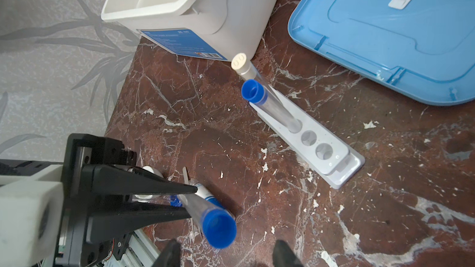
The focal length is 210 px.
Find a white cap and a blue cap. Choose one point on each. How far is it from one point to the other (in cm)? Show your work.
White cap: pixel (242, 66), depth ≈ 17.4 cm
Blue cap: pixel (222, 229), depth ≈ 9.8 cm
Gap in the image plane ≈ 9.7 cm
Depth gap = 17.4 − 9.8 = 7.6 cm
Distance = √(gap in the image plane² + depth gap²) = √(9.7² + 7.6²) = 12.3 cm
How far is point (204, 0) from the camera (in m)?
0.257
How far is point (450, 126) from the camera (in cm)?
20.6
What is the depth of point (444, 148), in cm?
20.5
